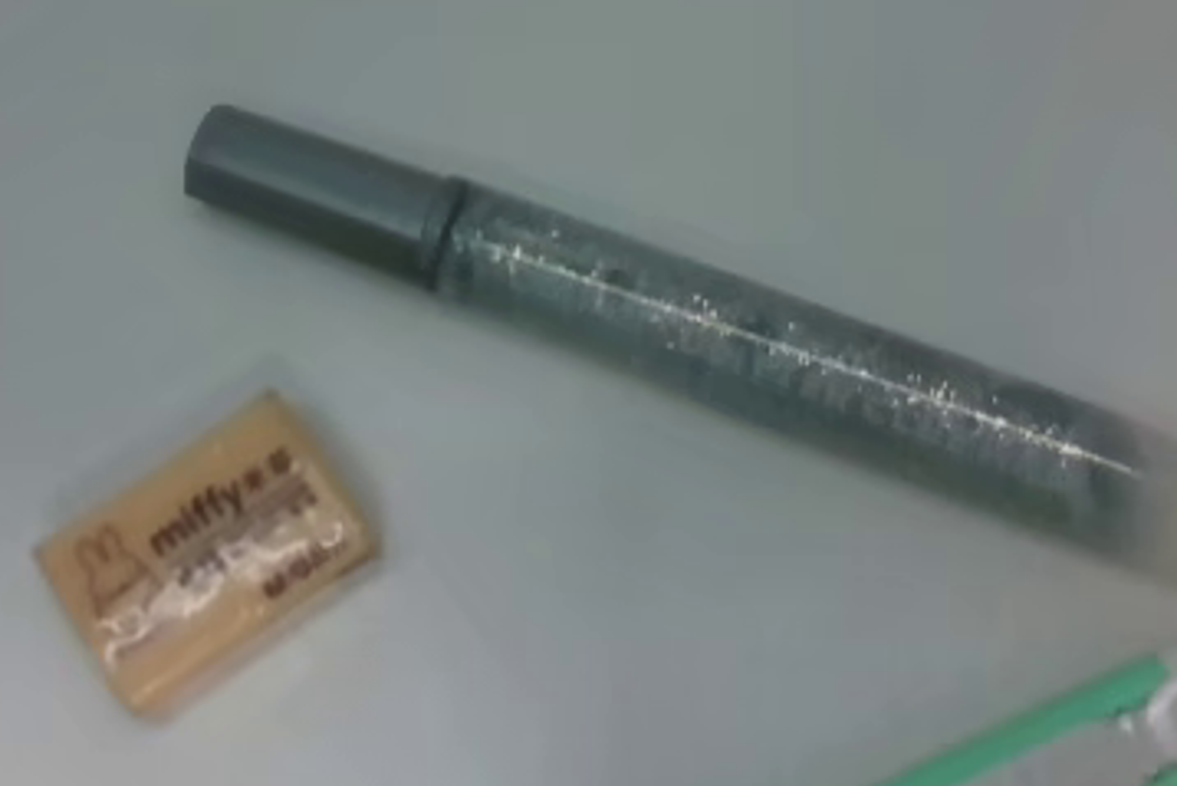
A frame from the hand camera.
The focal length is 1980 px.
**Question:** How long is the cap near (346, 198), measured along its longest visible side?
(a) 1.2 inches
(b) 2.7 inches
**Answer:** a

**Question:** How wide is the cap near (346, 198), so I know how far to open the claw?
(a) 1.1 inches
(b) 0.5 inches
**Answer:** b

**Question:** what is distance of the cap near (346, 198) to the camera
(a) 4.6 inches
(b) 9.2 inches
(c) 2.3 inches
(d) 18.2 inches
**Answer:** b

